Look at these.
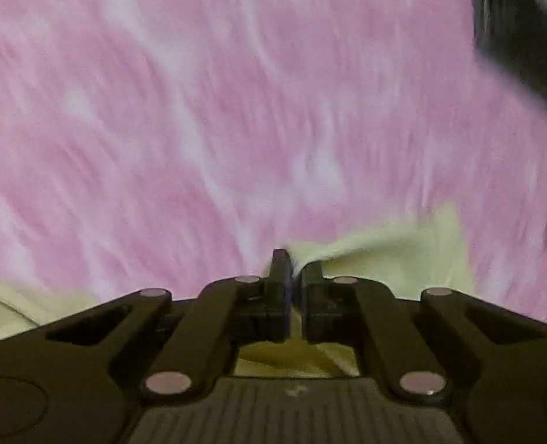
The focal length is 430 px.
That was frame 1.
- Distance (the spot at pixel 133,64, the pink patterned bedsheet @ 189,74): 4.7 cm.
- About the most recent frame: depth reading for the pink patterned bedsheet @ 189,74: 33.1 cm.
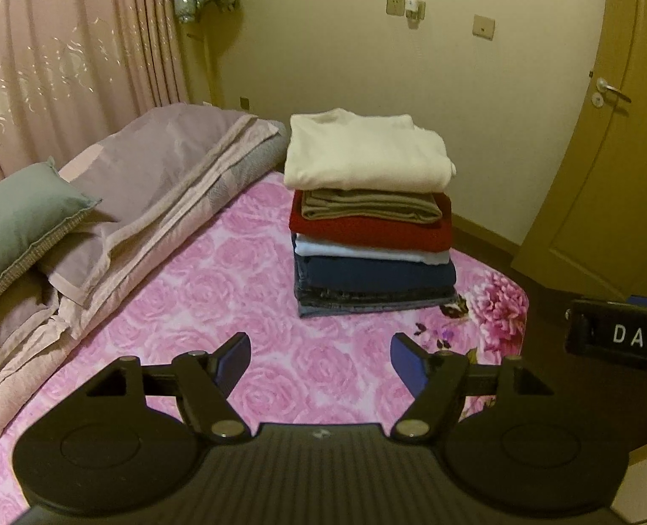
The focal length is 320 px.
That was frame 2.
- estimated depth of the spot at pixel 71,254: 53.0 cm.
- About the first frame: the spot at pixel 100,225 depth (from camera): 27.0 cm.
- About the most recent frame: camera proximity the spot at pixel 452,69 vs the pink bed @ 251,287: The pink bed @ 251,287.
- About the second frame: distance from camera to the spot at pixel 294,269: 71.7 cm.
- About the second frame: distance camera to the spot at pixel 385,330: 62.1 cm.
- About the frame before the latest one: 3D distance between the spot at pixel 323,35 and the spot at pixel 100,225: 29.1 cm.
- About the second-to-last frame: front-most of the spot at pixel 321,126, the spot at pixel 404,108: The spot at pixel 321,126.
